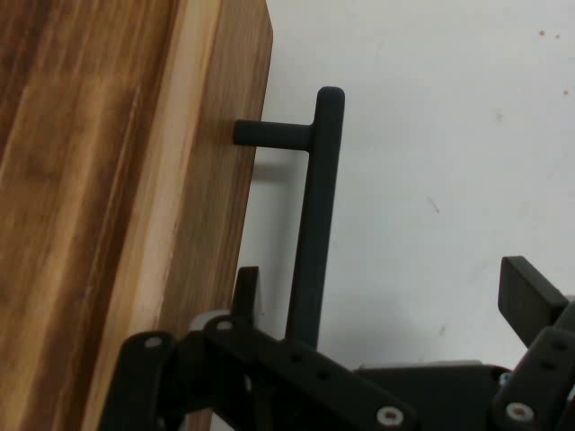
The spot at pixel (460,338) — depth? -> about 277 mm
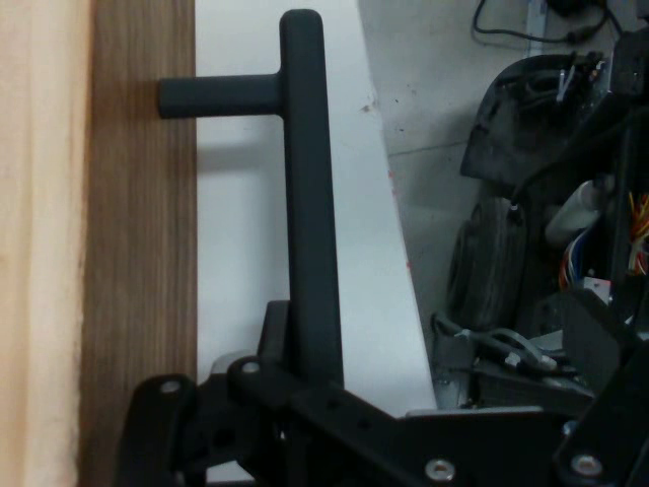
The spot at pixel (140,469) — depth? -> about 102 mm
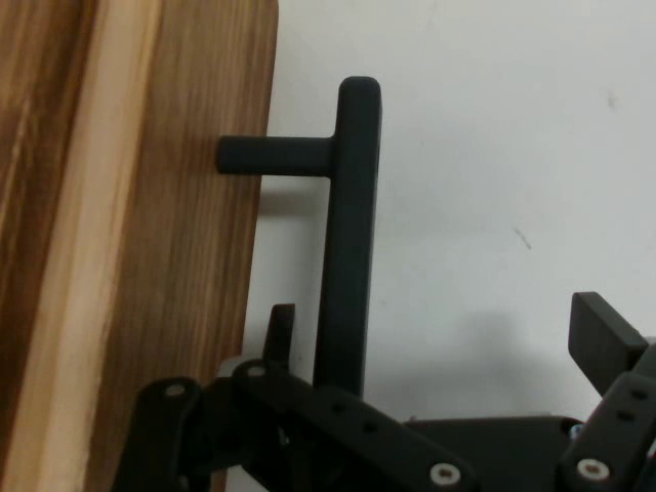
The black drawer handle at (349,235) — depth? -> about 191 mm
